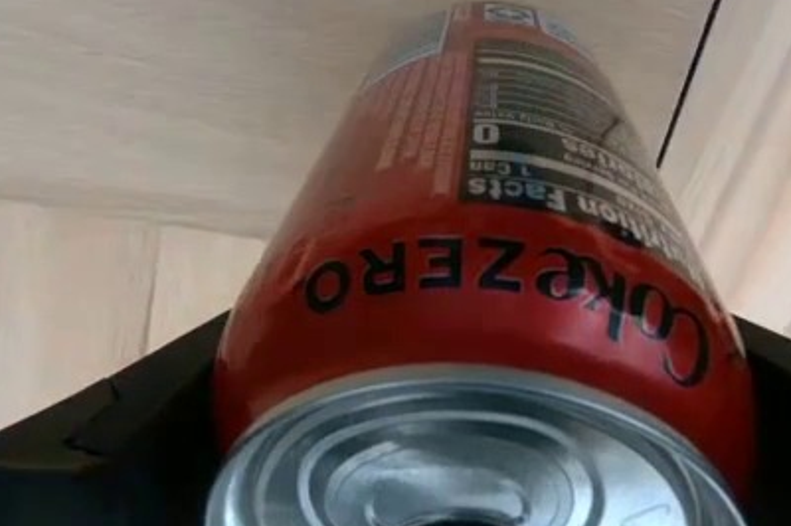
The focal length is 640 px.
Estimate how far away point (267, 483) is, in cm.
7.1
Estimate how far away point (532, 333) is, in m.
0.07
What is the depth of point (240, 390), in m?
0.07
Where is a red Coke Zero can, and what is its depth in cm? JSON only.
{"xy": [477, 248], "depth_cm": 6.8}
